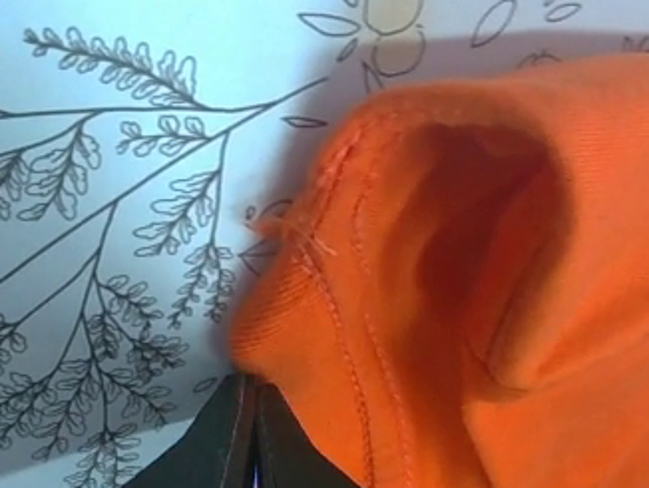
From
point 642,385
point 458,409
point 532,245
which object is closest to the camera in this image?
point 532,245

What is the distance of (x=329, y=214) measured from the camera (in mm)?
125

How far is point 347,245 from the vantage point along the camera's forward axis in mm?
131

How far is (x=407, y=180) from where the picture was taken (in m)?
0.130

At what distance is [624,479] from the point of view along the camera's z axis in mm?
236

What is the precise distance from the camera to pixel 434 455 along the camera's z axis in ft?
0.551

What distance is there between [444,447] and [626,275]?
0.052 metres

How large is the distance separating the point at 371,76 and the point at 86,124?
0.047m

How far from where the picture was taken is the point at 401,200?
13.2 cm

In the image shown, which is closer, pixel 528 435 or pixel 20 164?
pixel 20 164

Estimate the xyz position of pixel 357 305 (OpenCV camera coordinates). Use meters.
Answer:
(0.006, 0.011, 0.139)

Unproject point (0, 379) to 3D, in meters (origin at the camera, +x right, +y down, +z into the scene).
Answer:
(-0.052, 0.022, 0.121)

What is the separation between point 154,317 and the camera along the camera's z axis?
131 millimetres

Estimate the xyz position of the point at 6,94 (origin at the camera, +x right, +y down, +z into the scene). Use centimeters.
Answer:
(-4.2, -2.0, 10.1)

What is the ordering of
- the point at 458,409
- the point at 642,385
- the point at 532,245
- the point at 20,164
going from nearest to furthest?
the point at 20,164, the point at 532,245, the point at 458,409, the point at 642,385

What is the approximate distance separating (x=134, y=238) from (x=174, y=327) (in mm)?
20

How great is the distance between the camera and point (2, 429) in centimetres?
12.6

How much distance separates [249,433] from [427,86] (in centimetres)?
5.7

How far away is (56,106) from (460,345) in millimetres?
85

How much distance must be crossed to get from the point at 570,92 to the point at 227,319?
0.067 meters

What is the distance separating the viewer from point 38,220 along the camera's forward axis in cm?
11.2

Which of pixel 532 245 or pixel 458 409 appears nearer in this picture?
pixel 532 245

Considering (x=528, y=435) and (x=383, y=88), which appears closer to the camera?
(x=383, y=88)
